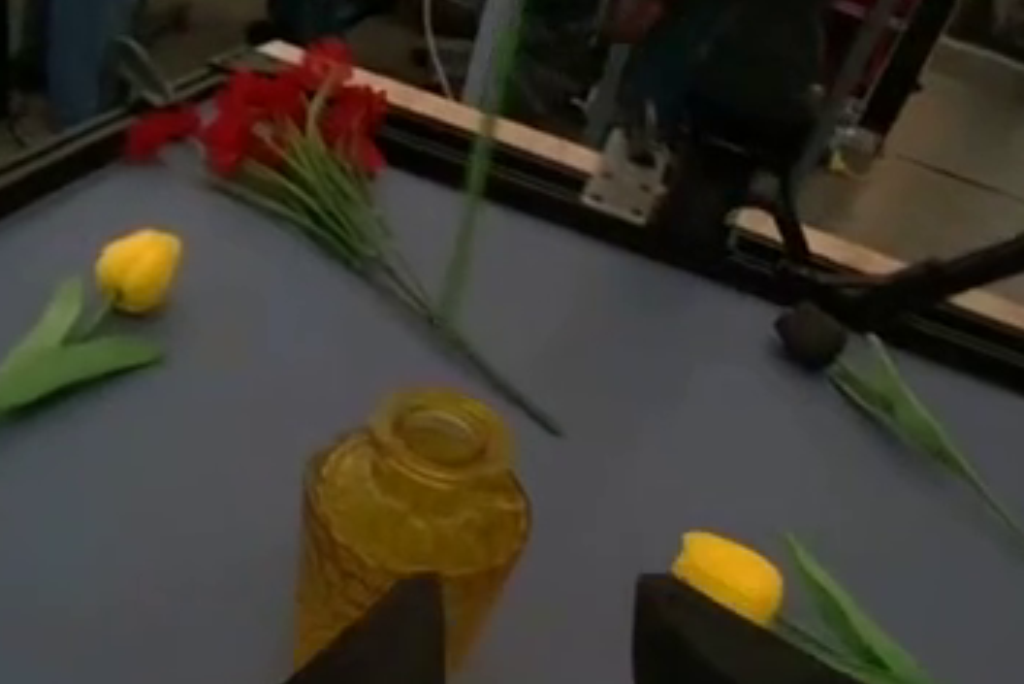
Does the long leaf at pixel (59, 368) lie within pixel columns width / 2 to width?
Answer: no
Suppose a tracker confused the two and placed the long leaf at the vase's location. In the image, is its error toward the right or left?
Answer: right
